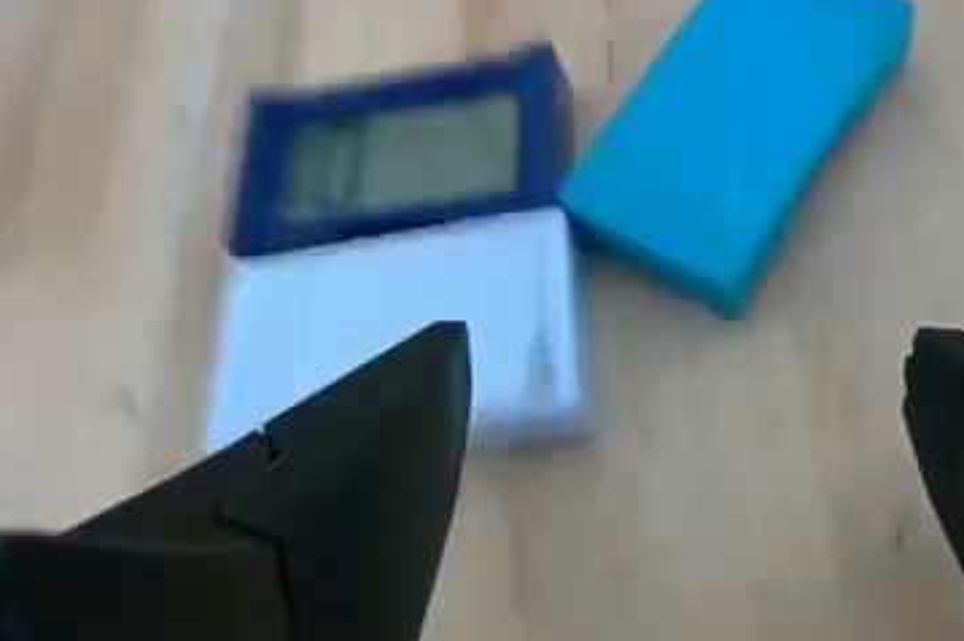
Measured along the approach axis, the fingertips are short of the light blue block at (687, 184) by 1.6 inches.
